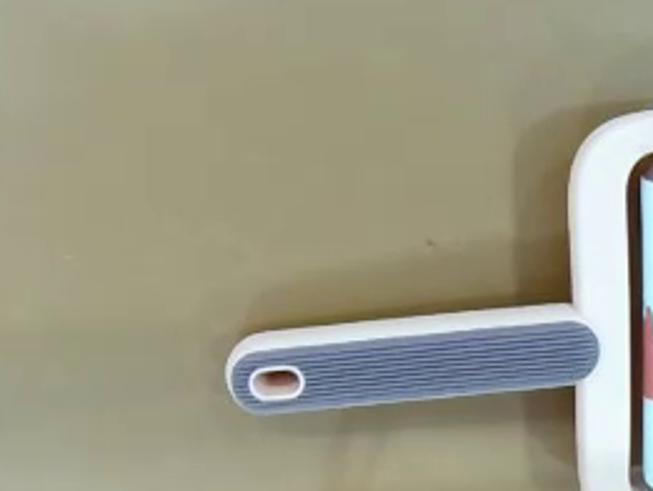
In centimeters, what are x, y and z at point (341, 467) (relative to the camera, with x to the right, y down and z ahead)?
(0.4, 7.3, 29.7)

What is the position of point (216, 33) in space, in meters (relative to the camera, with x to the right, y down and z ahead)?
(-0.034, -0.063, 0.265)

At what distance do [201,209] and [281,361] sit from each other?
0.053 m

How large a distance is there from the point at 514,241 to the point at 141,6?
0.135 metres

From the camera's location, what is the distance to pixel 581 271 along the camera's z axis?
266 mm

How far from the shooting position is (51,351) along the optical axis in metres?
0.289

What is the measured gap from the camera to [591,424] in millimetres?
277

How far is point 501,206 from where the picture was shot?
0.903 ft

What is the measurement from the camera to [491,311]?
0.268 metres

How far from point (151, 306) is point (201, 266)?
21 millimetres

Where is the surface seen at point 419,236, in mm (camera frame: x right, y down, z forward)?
(28, -3, 278)

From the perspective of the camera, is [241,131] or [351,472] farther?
[351,472]

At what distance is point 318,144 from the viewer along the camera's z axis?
27.2cm

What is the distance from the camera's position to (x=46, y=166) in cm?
27.5

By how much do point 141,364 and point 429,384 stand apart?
9.3 centimetres

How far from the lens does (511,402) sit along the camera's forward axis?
0.290 metres

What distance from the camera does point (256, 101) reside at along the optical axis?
0.884 ft

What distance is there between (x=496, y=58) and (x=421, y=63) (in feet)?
0.073

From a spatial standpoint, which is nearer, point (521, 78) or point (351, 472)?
point (521, 78)

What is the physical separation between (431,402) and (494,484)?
0.039 m

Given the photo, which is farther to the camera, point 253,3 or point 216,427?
point 216,427
